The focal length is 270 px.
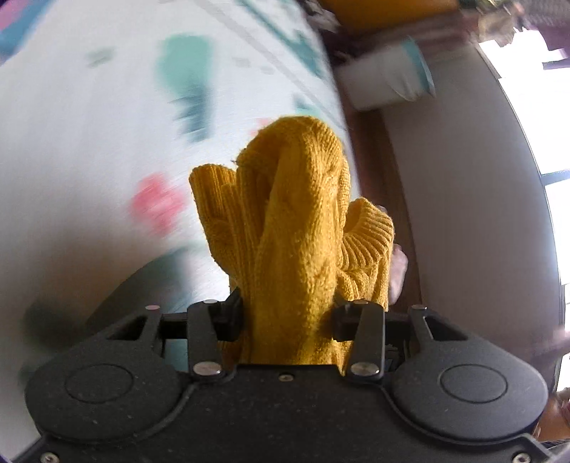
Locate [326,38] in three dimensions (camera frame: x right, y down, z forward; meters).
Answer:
(0.195, -0.942, 1.050)

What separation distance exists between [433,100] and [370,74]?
0.482 meters

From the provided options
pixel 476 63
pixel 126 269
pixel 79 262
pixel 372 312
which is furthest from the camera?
pixel 476 63

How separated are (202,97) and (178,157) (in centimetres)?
10.7

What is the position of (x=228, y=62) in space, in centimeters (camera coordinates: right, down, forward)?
(-9.7, -27.8, 37.1)

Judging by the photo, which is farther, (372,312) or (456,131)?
(456,131)

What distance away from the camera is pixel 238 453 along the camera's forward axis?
34mm

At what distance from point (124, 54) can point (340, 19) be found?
1.537m

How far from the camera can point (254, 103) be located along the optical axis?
0.414m

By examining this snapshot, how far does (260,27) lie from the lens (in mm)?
505

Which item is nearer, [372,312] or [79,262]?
[372,312]

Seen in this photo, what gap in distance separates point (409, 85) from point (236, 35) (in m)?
0.988

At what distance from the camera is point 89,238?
169 mm

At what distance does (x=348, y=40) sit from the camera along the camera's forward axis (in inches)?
45.43

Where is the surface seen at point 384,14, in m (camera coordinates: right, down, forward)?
(0.582, -1.282, 1.106)

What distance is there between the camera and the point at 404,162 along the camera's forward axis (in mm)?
1355

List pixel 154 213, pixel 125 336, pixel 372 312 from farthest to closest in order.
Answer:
pixel 154 213 > pixel 372 312 > pixel 125 336

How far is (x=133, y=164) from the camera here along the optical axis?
0.707 ft

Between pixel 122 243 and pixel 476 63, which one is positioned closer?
pixel 122 243

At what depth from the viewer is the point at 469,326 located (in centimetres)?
107.5

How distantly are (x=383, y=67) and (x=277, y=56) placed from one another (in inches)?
31.13

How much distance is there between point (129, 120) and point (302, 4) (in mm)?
1150

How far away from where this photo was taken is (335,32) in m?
1.057
